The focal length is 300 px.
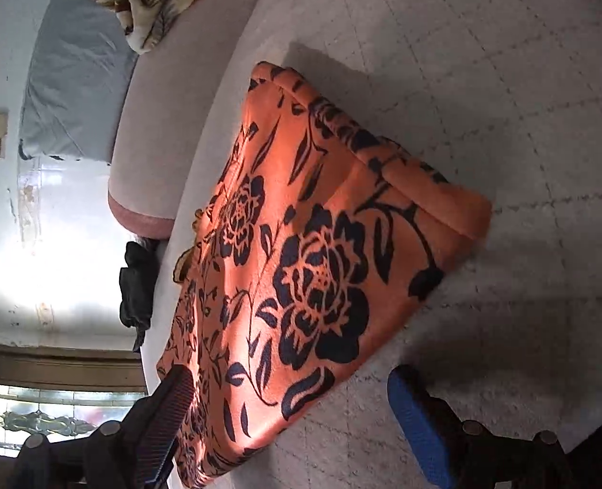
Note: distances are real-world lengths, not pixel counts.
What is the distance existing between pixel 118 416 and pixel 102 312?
0.507 metres

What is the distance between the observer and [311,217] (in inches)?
5.40

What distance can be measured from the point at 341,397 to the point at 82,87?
90.1 centimetres

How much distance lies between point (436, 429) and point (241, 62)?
51.1cm

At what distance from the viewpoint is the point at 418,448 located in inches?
2.80

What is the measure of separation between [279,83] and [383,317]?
0.583 ft

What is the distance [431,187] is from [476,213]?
1.6cm

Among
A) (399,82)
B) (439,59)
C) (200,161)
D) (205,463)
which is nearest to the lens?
(439,59)

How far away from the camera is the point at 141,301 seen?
0.724 meters

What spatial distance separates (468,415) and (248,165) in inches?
8.88

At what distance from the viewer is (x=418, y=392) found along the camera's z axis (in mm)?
88

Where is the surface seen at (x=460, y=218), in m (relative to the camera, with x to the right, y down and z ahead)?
(0.046, -0.009, 0.077)

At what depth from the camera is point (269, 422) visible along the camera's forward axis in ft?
0.466

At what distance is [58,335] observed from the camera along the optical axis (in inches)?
42.47

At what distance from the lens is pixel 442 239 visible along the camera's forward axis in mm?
82

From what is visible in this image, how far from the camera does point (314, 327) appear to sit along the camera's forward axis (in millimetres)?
123

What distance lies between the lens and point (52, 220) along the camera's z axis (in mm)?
808

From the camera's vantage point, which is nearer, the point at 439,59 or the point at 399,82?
the point at 439,59

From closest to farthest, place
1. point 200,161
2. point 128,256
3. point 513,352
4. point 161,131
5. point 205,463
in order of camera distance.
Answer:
point 513,352 < point 205,463 < point 200,161 < point 161,131 < point 128,256

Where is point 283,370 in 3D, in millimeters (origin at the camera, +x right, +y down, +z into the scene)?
(-8, 61, 134)

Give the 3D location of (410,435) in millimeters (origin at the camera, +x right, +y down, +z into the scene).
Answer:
(38, 62, 78)

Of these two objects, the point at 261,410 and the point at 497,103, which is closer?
the point at 497,103
